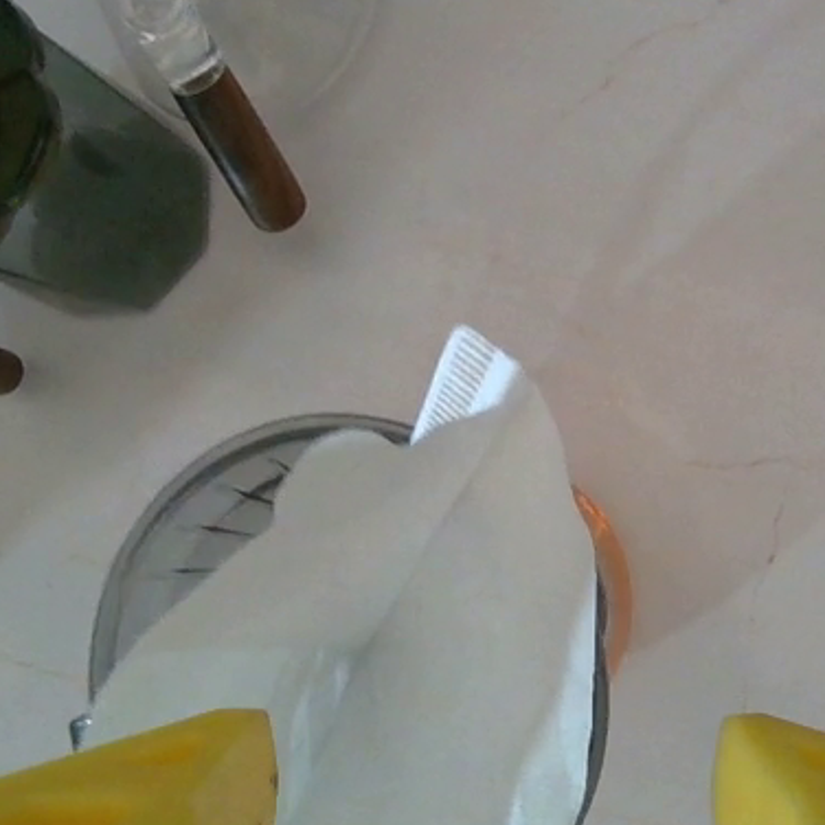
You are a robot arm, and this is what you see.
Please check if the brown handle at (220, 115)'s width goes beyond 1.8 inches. nope
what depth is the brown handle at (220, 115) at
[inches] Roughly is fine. approximately 11 inches
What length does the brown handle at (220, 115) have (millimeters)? approximately 57 millimeters
